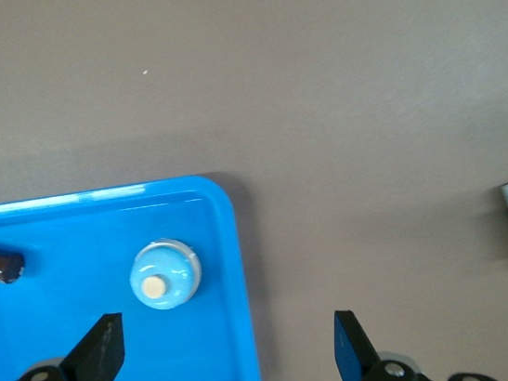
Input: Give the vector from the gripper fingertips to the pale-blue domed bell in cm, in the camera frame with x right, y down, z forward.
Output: (-6.5, 1.7, 15.2)
